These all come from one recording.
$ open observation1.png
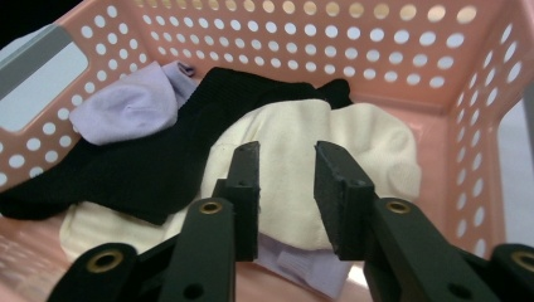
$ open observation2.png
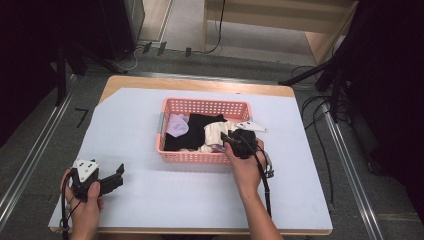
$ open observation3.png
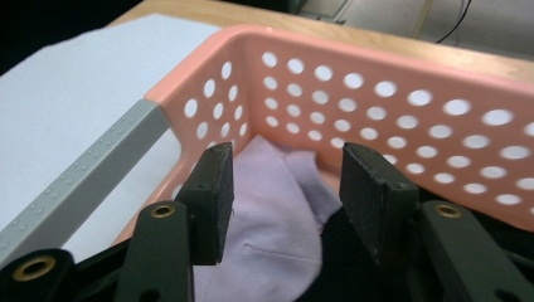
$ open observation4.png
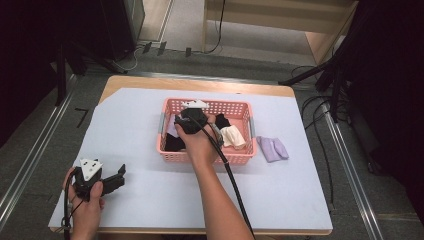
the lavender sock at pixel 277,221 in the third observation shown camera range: 5.1 inches
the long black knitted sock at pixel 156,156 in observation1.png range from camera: 7.6 inches
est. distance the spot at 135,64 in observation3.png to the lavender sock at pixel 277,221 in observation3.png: 9.4 inches
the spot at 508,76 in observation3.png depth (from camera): 9.7 inches
